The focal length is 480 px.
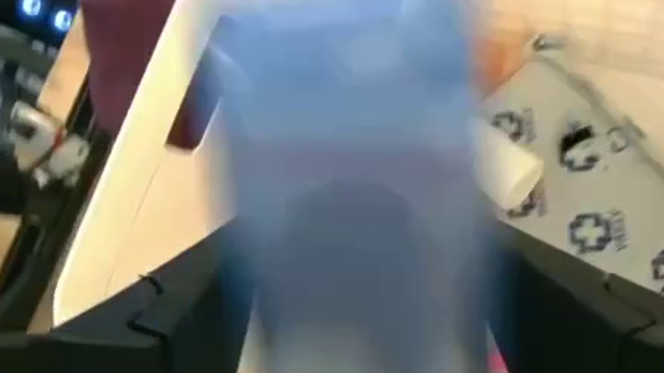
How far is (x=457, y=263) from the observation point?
0.087 m

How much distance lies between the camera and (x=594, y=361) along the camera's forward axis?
67 mm

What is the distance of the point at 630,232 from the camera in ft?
1.060

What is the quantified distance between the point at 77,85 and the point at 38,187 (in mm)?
165

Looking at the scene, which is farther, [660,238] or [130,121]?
[660,238]

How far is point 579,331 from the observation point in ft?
0.228

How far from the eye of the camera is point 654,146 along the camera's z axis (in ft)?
1.065

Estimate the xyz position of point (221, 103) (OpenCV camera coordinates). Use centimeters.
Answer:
(-2.0, -1.5, 8.5)

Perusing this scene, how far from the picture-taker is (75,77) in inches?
26.12

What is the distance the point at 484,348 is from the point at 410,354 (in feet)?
0.047

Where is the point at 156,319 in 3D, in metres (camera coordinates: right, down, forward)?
(-0.022, 0.017, 0.062)

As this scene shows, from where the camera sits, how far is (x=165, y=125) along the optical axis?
0.904 ft

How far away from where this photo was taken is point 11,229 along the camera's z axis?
629 millimetres

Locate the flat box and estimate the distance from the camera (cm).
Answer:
(354,118), 8.2 cm

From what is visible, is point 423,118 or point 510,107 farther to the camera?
point 510,107

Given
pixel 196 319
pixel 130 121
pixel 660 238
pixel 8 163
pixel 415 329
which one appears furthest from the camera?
pixel 8 163

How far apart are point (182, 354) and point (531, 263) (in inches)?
2.24

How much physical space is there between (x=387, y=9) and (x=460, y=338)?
6.1cm
